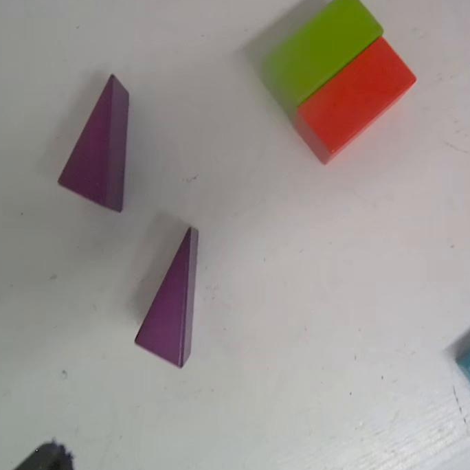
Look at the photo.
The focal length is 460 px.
- The red block seen at [372, 82]: how wide, in centimeters?
- 2.9 cm.
- Can you estimate how long the red block seen at [372, 82] is, in centimeters?
- 6.3 cm.
- Quick one: is the green block seen at [321, 48] under 6 cm wide? Answer yes or no.
- Yes.
- What's the distance from my viewpoint to the green block seen at [321, 48], in centimeters?
- 23.9 cm.
- What would the green block seen at [321, 48] measure tip to tip, in centimeters?
- 6.4 cm.
- how far is the red block seen at [372, 82] from the green block seen at [321, 48] in real life
[centimeters]
- 3.1 cm.
